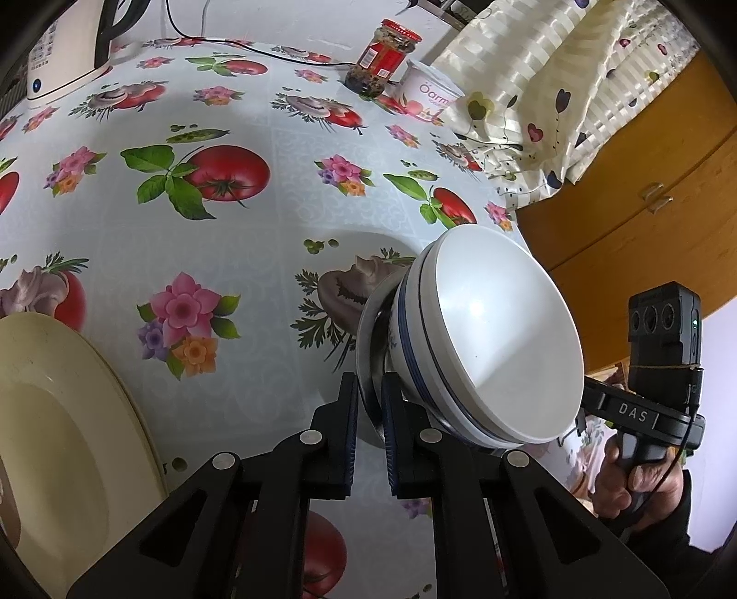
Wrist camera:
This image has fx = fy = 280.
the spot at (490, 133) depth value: 0.516 m
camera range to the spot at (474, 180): 0.383 m
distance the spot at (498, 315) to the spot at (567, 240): 0.925 m
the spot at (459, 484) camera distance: 0.058 m
